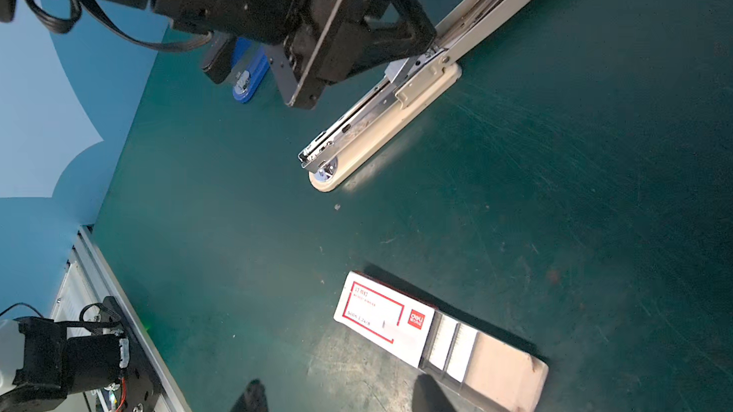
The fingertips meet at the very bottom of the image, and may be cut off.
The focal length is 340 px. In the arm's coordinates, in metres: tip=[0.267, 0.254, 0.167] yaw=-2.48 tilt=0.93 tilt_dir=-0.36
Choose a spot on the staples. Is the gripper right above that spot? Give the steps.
Staples: at (453, 348)
Spot straight below the gripper: (466, 345)
Error right in the image ~ -0.008 m
Error up in the image ~ -0.002 m
Image right, in the arm's axes = (cos(yaw), sin(yaw)) = (cos(-2.48), sin(-2.48)) = (-0.789, -0.614)
Image up, in the arm's axes = (-sin(yaw), cos(yaw)) = (0.614, -0.789)
Move = error right * image right + error up * image up = -0.008 * (-0.789, -0.614) + (-0.002) * (0.614, -0.789) = (0.005, 0.006) m
Target = tip + move = (0.267, 0.254) + (0.005, 0.006) = (0.272, 0.260) m
Length of the move = sqrt(0.005**2 + 0.006**2) = 0.008 m
Lined up (within 0.02 m)? 0.008 < 0.02, so yes
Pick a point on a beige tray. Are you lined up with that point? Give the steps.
Beige tray: at (501, 381)
Spot straight below the gripper: (466, 345)
Error right in the image ~ 0.018 m
Error up in the image ~ -0.018 m
Image right, in the arm's axes = (cos(yaw), sin(yaw)) = (cos(-2.48), sin(-2.48)) = (-0.789, -0.614)
Image up, in the arm's axes = (-sin(yaw), cos(yaw)) = (0.614, -0.789)
Move = error right * image right + error up * image up = 0.018 * (-0.789, -0.614) + (-0.018) * (0.614, -0.789) = (-0.025, 0.003) m
Target = tip + move = (0.267, 0.254) + (-0.025, 0.003) = (0.242, 0.257) m
Length of the move = sqrt((-0.025)**2 + 0.003**2) = 0.025 m
Lined up (within 0.02 m)? 0.025 >= 0.02, so no
